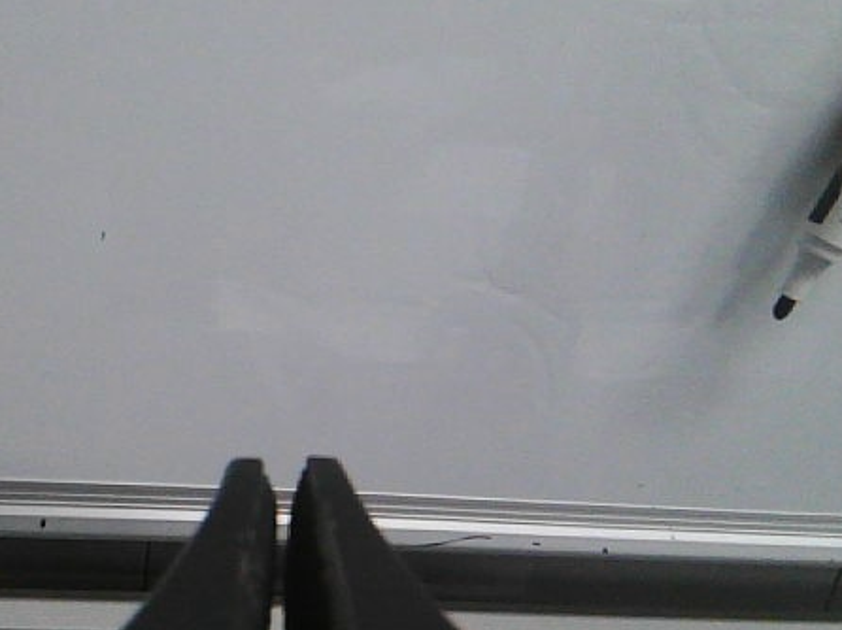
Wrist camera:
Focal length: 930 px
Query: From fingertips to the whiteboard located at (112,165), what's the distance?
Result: 17.0 centimetres
